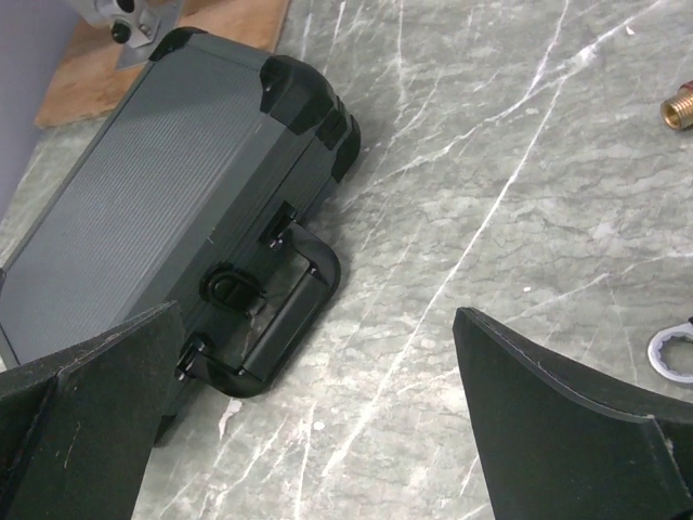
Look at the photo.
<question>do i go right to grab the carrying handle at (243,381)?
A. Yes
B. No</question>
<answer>B</answer>
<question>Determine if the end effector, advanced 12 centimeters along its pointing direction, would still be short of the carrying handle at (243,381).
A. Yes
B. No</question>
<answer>B</answer>
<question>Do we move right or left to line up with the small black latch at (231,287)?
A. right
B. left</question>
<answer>B</answer>
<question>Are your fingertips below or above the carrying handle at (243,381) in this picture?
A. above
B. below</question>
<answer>A</answer>
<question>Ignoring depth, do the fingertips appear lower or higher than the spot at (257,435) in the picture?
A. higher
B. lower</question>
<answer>A</answer>
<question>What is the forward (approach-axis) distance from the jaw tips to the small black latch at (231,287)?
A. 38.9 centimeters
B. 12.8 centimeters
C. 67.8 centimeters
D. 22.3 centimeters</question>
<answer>B</answer>
